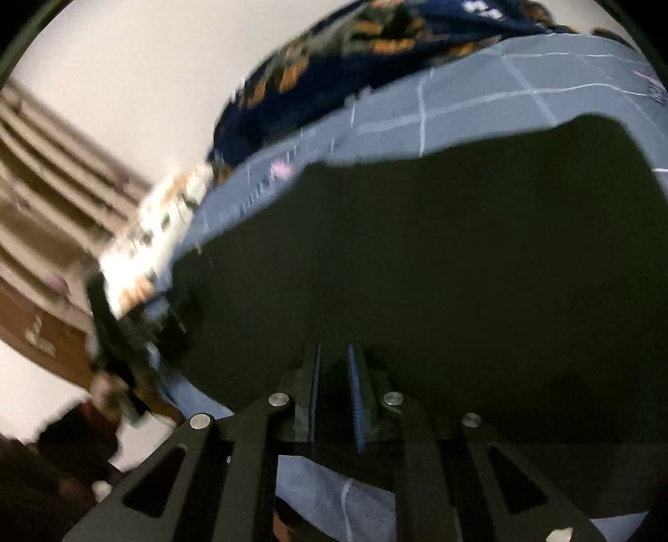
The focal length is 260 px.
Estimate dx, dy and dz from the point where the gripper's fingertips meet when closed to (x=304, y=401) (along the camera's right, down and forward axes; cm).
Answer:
(-1.1, 0.4, -4.6)

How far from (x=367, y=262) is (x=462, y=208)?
6.6cm

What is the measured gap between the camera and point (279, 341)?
17.0 centimetres

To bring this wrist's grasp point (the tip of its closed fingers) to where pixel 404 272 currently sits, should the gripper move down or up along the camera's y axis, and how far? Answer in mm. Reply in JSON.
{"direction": "up", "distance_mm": 43}

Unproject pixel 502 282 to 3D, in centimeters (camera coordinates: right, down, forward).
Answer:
(7.9, -0.1, 10.2)

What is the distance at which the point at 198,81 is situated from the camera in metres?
0.471

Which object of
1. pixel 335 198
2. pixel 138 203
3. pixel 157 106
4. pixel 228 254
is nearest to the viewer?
pixel 335 198

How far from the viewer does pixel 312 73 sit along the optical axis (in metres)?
0.305

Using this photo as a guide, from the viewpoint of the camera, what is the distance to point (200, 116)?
586mm

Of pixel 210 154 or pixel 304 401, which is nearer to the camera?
pixel 304 401

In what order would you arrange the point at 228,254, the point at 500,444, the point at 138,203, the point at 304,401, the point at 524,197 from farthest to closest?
the point at 138,203 → the point at 228,254 → the point at 524,197 → the point at 304,401 → the point at 500,444

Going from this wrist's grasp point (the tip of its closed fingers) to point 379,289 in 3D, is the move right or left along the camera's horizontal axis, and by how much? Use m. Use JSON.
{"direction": "right", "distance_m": 0.025}

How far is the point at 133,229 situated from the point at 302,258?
82.5 cm

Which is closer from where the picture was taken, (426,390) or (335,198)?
(426,390)

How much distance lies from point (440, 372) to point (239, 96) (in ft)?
2.075

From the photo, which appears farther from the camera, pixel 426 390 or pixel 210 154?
pixel 210 154

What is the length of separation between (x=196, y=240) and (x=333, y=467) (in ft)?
1.698

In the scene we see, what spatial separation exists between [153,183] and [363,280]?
118.8cm

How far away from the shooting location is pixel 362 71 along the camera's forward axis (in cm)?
28.2

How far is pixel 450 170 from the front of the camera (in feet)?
0.482

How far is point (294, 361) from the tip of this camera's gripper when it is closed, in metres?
0.038

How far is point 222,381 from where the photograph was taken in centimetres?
19.0

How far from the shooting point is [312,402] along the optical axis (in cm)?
8.2

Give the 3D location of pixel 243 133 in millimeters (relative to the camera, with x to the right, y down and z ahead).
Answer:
(-180, -303, 435)

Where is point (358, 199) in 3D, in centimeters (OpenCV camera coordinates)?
(2.0, -6.3, 18.5)

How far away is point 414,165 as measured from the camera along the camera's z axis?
0.168m

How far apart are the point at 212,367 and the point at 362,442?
185 millimetres
